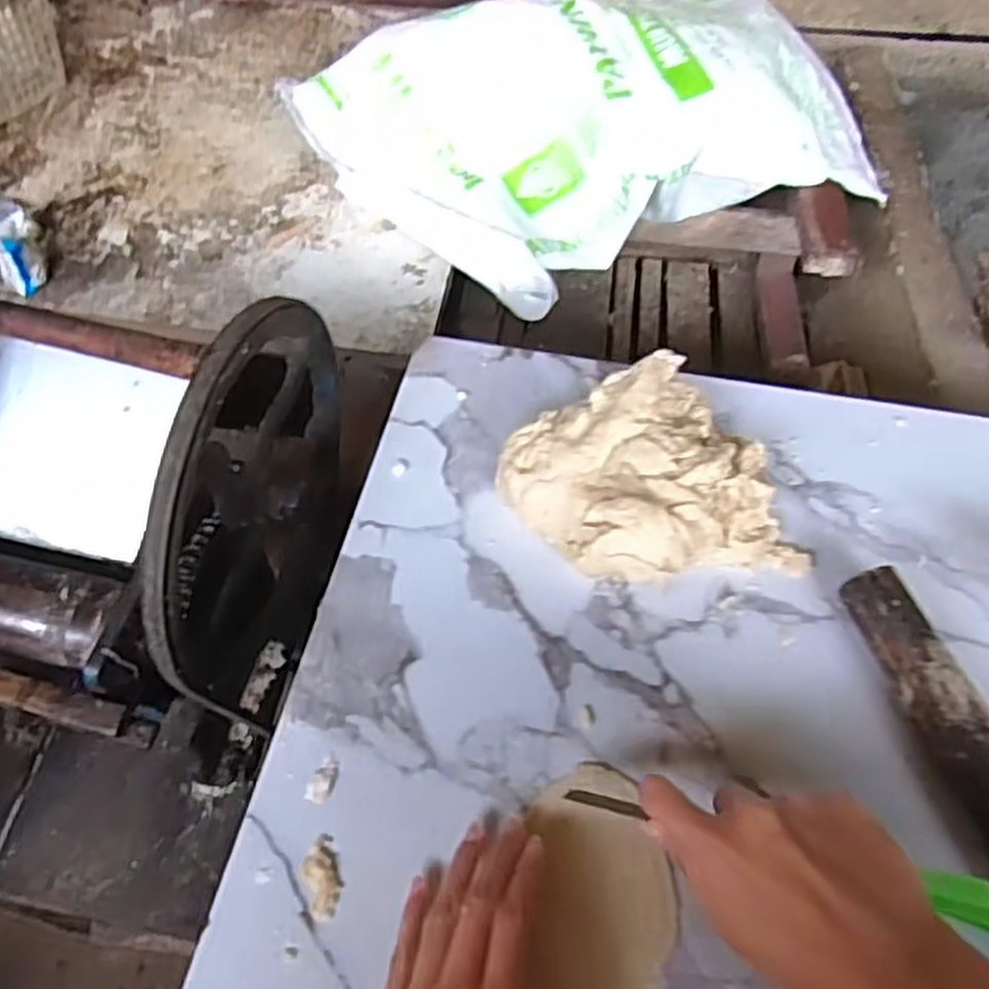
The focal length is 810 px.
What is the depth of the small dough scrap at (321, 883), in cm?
40.4
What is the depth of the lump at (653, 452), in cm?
50.6
